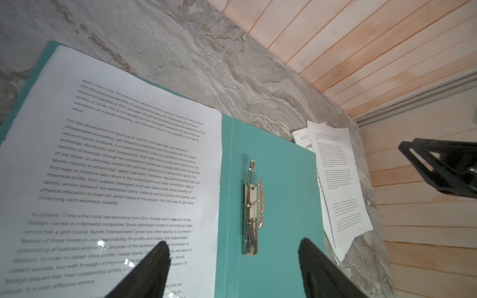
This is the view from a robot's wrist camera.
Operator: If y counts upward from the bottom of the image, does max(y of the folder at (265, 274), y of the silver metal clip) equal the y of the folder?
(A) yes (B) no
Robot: (B) no
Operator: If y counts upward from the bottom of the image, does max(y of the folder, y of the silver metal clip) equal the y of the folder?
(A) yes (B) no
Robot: (B) no
